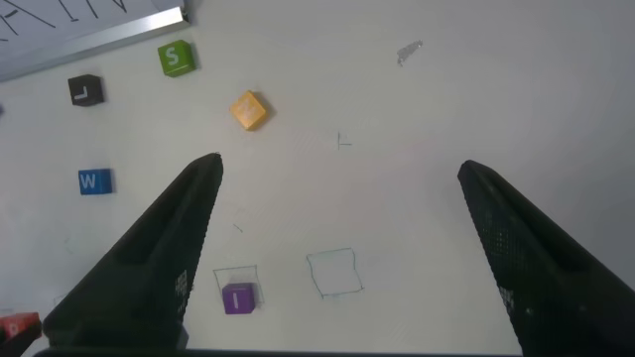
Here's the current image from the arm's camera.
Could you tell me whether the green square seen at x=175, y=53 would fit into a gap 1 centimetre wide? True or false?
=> false
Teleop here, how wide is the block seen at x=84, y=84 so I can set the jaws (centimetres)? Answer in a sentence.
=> The block seen at x=84, y=84 is approximately 3.2 centimetres in width.
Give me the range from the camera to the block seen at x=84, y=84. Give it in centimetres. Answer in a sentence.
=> In camera coordinates, the block seen at x=84, y=84 has a depth of 35.5 centimetres.
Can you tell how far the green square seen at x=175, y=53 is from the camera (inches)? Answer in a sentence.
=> The camera sees the green square seen at x=175, y=53 at a depth of 13.0 inches.
